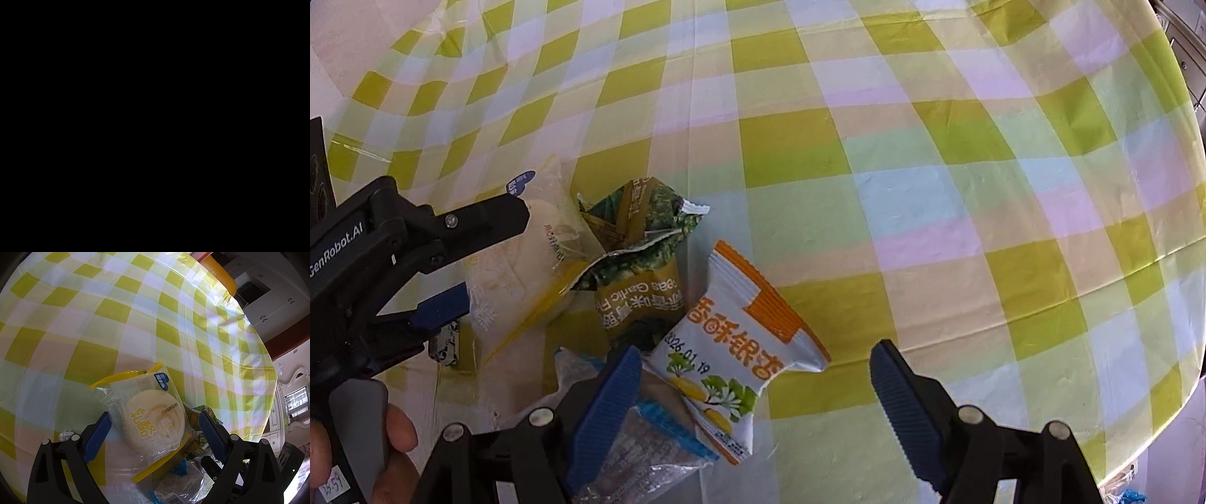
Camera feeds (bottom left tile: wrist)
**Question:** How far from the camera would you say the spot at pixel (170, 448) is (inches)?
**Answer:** 4.0 inches.

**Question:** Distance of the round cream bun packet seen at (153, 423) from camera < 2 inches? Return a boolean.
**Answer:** False

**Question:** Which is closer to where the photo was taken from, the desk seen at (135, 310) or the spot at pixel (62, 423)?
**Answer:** The spot at pixel (62, 423).

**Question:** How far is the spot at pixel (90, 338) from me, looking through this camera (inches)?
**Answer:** 5.3 inches.

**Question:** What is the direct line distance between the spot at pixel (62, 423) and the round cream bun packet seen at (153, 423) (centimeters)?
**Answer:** 9.3 centimeters.

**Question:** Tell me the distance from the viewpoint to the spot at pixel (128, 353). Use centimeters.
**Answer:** 15.9 centimeters.

